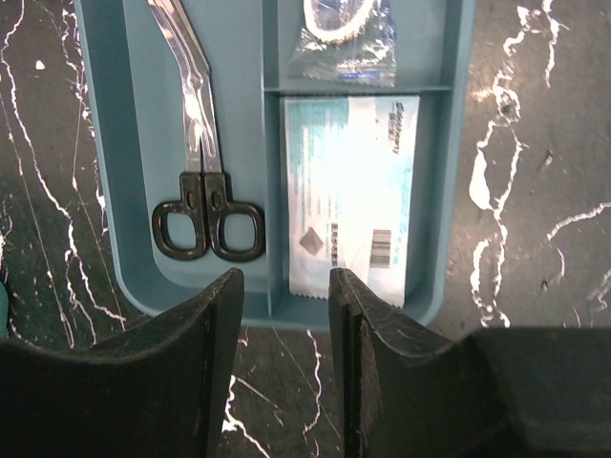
Tell me how far the end effector's fingertips are from the darker teal tray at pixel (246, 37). (Unit: inches) Roughly is fine. Don't use digits. -> Four inches
